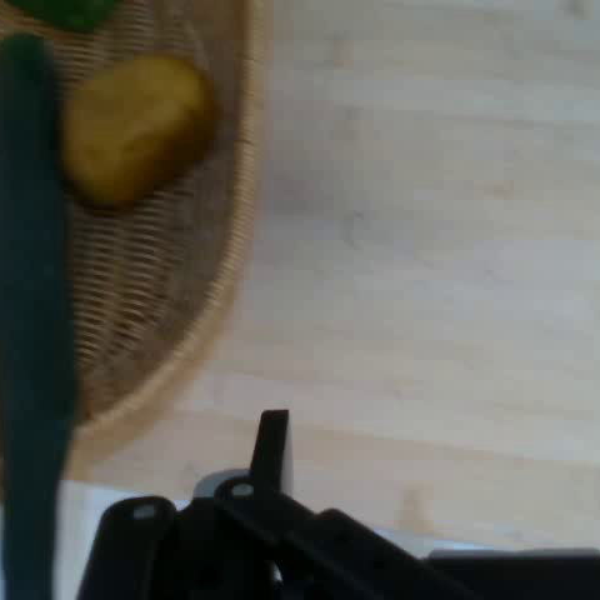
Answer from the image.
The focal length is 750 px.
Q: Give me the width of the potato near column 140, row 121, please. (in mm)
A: About 89 mm
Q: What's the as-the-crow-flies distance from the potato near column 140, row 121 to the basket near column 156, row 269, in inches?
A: About 3 in
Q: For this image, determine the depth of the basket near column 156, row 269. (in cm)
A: About 42 cm
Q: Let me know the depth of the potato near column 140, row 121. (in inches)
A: About 16 in
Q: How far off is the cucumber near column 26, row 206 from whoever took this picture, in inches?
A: About 15 in
